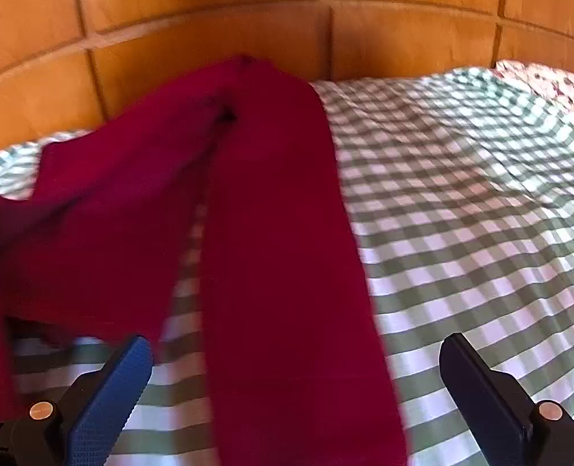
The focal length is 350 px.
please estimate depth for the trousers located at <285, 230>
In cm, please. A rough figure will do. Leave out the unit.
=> 23
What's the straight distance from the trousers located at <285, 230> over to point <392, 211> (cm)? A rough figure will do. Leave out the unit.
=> 10
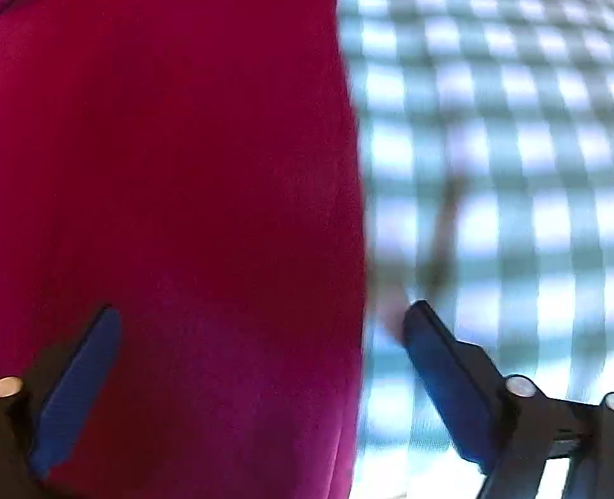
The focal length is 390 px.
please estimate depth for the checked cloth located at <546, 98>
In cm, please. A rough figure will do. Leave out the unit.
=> 14
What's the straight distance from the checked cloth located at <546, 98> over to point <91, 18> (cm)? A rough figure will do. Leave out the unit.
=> 27
